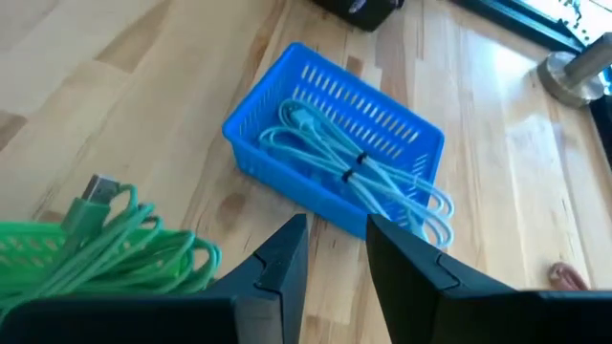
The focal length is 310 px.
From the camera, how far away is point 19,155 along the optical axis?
21.1 cm

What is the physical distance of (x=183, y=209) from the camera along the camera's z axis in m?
0.230

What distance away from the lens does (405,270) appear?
0.071m

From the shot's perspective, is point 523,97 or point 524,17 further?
point 524,17

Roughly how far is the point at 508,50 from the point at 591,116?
166 mm

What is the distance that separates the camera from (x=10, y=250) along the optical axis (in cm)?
15.8

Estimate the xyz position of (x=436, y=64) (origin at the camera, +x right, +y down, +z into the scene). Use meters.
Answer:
(0.167, -0.146, 0.414)

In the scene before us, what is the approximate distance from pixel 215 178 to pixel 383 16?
0.277m

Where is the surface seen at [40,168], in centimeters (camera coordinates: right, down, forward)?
(-18.8, -0.3, 21.2)

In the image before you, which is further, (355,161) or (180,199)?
(355,161)

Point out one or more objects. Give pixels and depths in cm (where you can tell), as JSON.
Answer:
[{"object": "green cable", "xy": [124, 243]}, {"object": "blue basket", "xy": [329, 143], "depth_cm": 26.8}]

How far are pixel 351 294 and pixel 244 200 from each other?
113 millimetres

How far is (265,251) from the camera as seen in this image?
0.075 metres

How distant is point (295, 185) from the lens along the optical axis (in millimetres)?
224

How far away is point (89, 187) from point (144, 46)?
196mm

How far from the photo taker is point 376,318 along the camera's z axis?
9.45 inches

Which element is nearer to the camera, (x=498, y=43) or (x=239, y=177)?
(x=239, y=177)

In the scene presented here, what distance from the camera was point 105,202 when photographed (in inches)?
5.56
